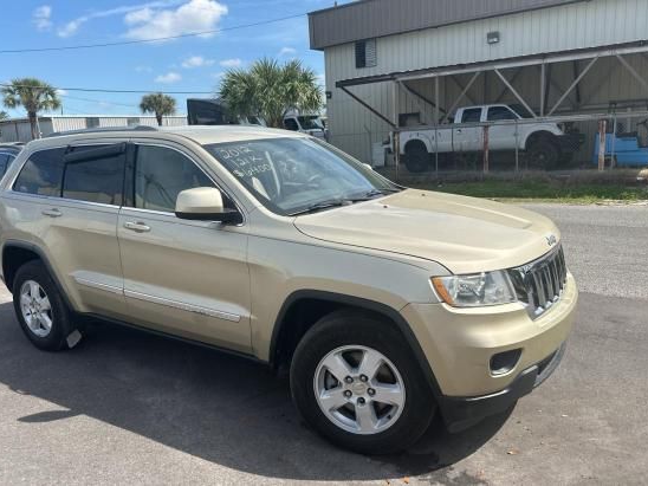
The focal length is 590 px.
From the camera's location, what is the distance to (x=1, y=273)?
17.4 ft

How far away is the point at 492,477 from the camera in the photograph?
301 centimetres

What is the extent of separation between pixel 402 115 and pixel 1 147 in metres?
17.2

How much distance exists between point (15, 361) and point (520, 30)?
20.3m

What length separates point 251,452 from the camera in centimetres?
332

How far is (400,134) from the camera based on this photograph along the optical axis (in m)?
18.6

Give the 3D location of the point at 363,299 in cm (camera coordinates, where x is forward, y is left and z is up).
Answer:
(301, -20, -29)

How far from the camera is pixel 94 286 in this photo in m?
4.38

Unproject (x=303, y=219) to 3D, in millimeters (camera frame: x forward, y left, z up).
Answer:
(3416, 119, 136)

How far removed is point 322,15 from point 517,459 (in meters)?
24.8

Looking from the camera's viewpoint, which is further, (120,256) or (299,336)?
(120,256)

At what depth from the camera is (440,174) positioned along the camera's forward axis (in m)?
17.5

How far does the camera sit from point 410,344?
2.93 meters

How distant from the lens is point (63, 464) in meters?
3.26

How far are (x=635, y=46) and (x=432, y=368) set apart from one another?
52.7 feet

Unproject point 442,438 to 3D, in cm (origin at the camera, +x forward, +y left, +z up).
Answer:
(340, -68, -111)

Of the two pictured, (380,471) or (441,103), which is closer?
(380,471)

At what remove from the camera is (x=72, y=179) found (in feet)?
15.3

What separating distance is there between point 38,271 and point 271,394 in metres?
2.29

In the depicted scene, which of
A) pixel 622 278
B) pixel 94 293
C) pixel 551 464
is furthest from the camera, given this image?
pixel 622 278

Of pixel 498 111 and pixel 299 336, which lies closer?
pixel 299 336

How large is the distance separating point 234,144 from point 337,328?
5.22 ft

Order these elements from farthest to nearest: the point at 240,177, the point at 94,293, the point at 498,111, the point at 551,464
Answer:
the point at 498,111, the point at 94,293, the point at 240,177, the point at 551,464
